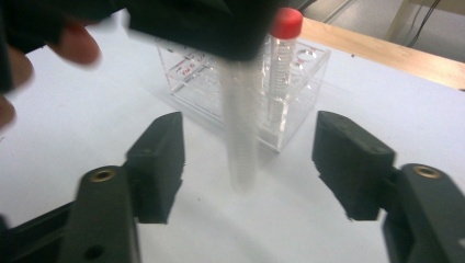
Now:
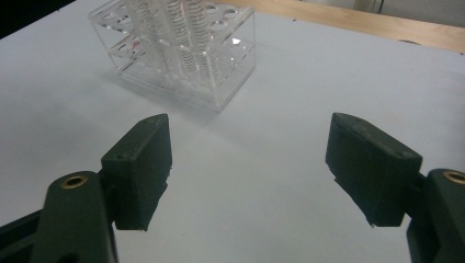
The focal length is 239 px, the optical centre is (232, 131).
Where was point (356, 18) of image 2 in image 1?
[415, 58]
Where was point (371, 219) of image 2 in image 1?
on the gripper
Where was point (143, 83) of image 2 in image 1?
[195, 108]
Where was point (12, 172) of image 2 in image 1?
[65, 192]
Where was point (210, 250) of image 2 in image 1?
out of view
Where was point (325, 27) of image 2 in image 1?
[386, 68]
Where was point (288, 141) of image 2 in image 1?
hidden
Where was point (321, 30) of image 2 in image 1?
[382, 70]
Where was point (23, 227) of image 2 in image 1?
on the gripper
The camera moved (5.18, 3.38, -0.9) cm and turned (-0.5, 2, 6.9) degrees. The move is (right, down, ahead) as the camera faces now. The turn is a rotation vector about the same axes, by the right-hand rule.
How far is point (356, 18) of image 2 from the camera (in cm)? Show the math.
Match in image 1: (415, 58)
Lens distortion: small
With the camera's turn undone = (415, 58) rotated by (0.5, -2, -6.9) degrees = (393, 37)
Disparity in x = 393 - 356 = 37 px
Pixels from centre = 393 - 232 = 161 px
Depth = (focal length × move right - pixels from centre × move ahead) / disparity = (239 × 5.18 - 161 × (-0.9)) / 37 = (1238.02 - (-144.9)) / 37 = 1382.92 / 37 = 37.4 cm
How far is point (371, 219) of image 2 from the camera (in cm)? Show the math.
Match in image 1: it moves with the camera, so can't triangulate
Estimated depth ≈ 7.7 cm
